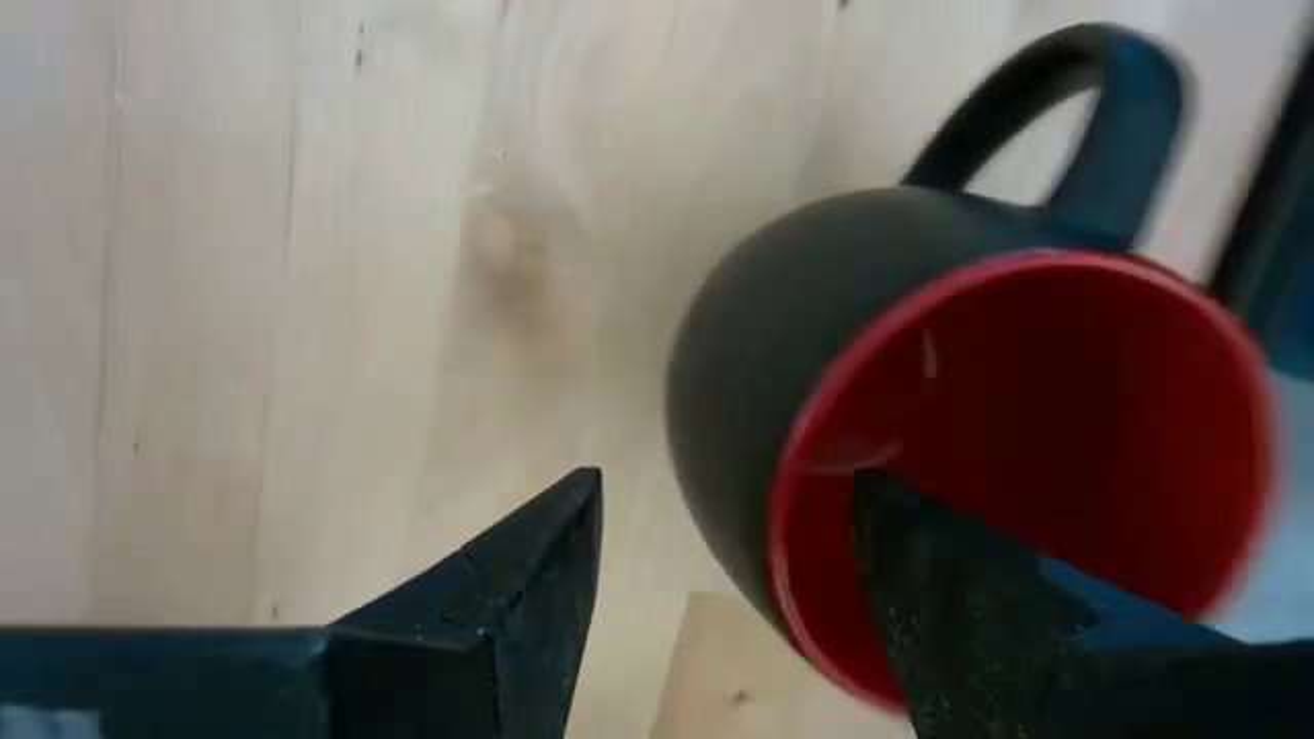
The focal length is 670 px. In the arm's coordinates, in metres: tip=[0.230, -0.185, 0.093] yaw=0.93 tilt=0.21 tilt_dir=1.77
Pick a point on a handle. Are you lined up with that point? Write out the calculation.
Handle: pixel (1093, 54)
Going straight down, the gripper lands at: (717, 481)
Offset right in the image ≈ 0.075 m
Offset up in the image ≈ 0.076 m
Image right, in the arm's axes = (cos(yaw), sin(yaw)) = (cos(0.93), sin(0.93)) = (0.598, 0.802)
Image up, in the arm's axes = (-sin(yaw), cos(yaw)) = (-0.802, 0.598)
Move = offset right · image right + offset up · image up = 0.075 · (0.598, 0.802) + 0.076 · (-0.802, 0.598) = (-0.016, 0.106) m
New position = tip + move = (0.230, -0.185) + (-0.016, 0.106) = (0.214, -0.079) m
Length of the move = √((-0.016)² + 0.106²) = 0.107 m
Lined up (within 0.02 m)? 0.107 ≥ 0.02, so no
